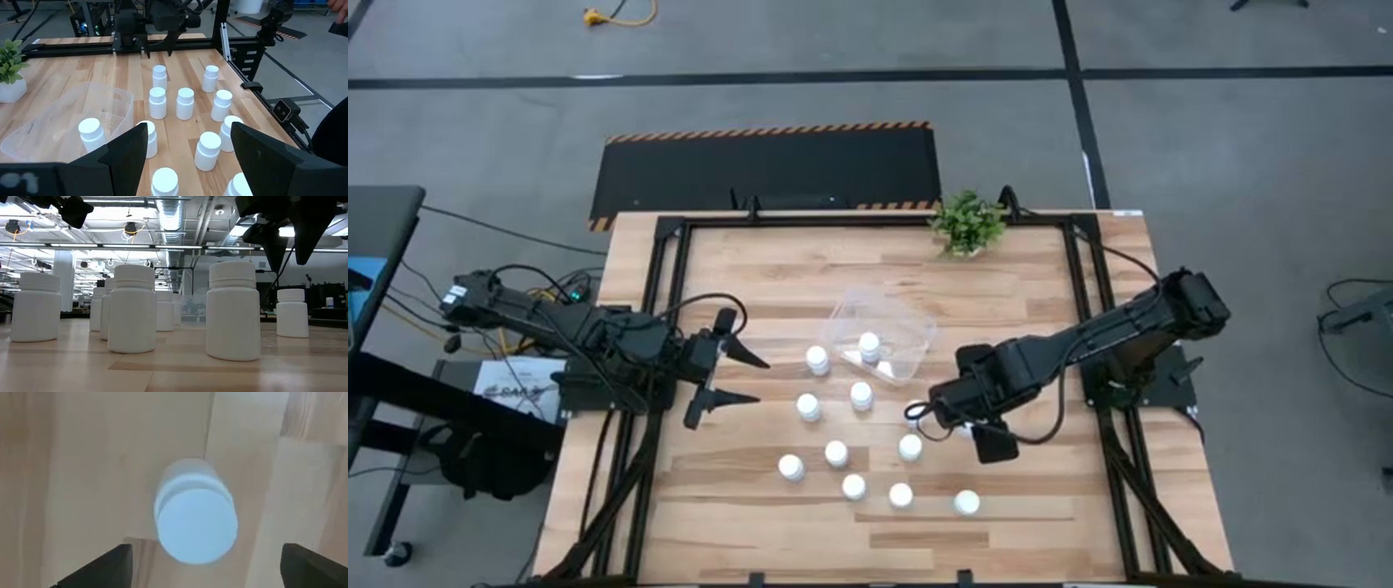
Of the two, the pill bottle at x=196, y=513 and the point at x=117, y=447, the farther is the point at x=117, y=447.
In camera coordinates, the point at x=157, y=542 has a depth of 0.221 m.
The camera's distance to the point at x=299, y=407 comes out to 0.199 m.
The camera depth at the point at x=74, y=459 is 0.207 m.
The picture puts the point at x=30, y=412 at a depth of 0.201 m.
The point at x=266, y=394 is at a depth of 0.197 m.
